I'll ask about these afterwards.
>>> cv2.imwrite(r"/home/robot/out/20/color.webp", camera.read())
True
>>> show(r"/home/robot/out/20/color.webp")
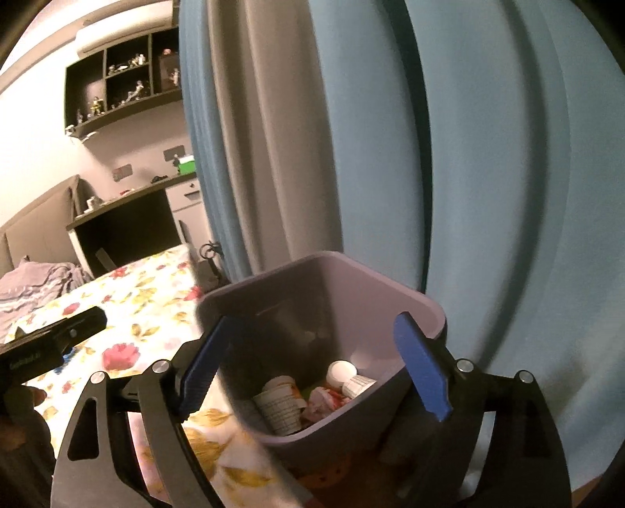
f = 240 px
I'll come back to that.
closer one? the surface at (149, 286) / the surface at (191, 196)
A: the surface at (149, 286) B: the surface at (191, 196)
A
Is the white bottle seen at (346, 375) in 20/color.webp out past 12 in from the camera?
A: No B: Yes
B
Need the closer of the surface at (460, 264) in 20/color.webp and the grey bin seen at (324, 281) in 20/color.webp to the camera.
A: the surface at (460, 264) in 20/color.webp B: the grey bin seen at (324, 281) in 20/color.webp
A
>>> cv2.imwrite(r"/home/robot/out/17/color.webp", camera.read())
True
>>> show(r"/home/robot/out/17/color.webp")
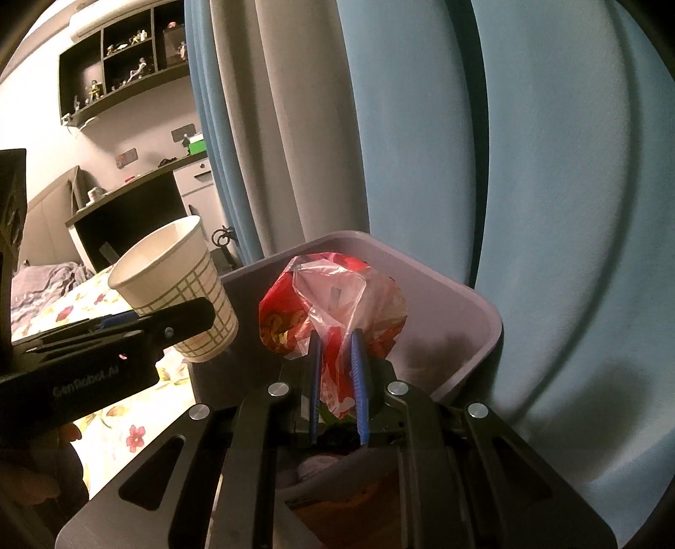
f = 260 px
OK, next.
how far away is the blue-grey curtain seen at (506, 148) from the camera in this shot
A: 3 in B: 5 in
B
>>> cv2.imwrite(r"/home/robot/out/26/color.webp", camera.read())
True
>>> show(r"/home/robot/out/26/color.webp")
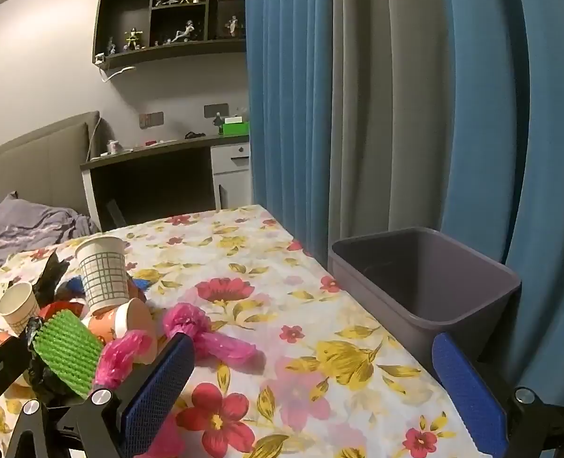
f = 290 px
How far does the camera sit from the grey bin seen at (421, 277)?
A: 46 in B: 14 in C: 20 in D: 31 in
C
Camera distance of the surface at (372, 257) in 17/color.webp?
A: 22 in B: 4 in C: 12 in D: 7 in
C
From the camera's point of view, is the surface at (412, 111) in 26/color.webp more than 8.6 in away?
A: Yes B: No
A
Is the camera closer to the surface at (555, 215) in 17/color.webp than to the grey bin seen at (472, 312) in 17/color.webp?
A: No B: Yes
B
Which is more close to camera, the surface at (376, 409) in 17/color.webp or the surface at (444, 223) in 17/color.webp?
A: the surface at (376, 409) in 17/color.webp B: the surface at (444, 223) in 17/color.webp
A
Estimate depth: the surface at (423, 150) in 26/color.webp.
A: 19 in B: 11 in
A
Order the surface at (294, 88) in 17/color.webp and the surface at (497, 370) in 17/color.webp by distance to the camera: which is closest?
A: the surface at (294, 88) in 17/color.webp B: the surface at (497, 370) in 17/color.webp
B
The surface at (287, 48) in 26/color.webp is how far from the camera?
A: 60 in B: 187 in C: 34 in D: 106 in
C
